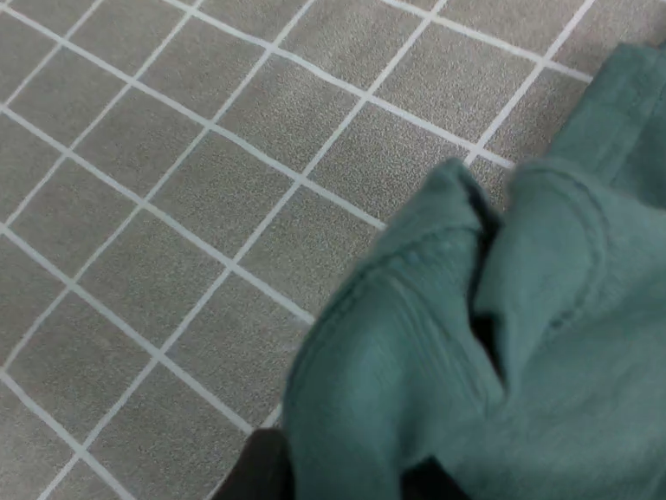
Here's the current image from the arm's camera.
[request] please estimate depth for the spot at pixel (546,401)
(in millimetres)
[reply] about 185mm
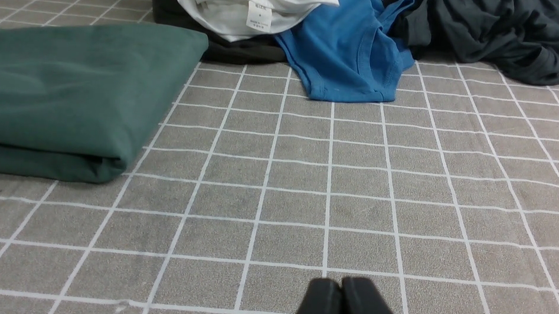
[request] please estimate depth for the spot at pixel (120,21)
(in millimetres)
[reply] about 650mm
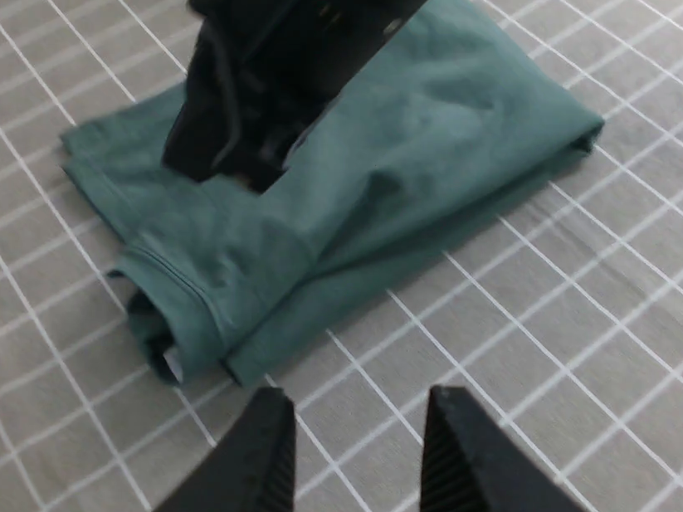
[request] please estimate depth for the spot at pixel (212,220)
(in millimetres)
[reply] about 477mm
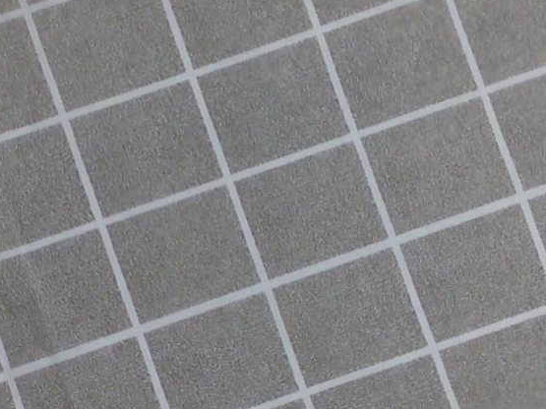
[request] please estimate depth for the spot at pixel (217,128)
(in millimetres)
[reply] about 319mm
